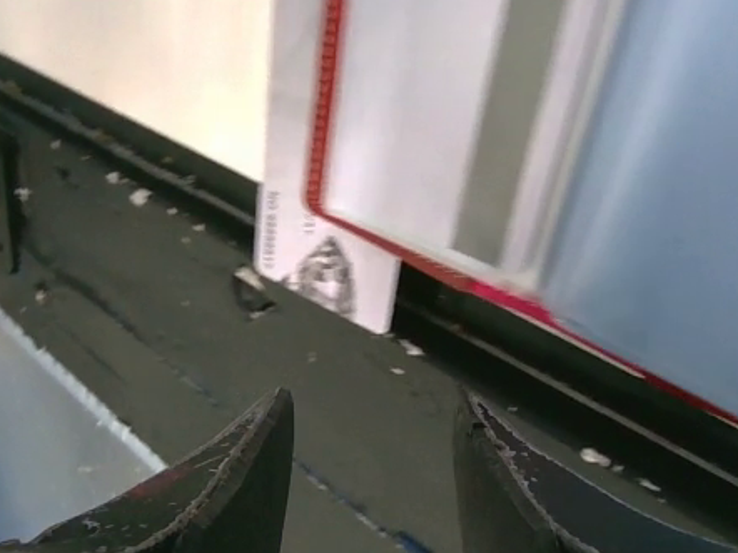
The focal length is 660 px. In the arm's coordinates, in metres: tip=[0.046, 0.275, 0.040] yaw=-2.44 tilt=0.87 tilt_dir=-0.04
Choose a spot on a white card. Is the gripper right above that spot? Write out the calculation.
White card: pixel (324, 263)
Going straight down, the gripper lands at: (452, 363)
Error right in the image ≈ -0.043 m
Error up in the image ≈ 0.021 m
Image right, in the arm's axes = (cos(yaw), sin(yaw)) = (cos(-2.44), sin(-2.44)) = (-0.764, -0.645)
Image up, in the arm's axes = (-sin(yaw), cos(yaw)) = (0.645, -0.764)
Move = error right × image right + error up × image up = -0.043 × (-0.764, -0.645) + 0.021 × (0.645, -0.764) = (0.046, 0.012) m
Target = tip + move = (0.046, 0.275) + (0.046, 0.012) = (0.092, 0.287) m
Length of the move = √(0.046² + 0.012²) = 0.048 m
Lined up (within 0.02 m)? 0.048 ≥ 0.02, so no
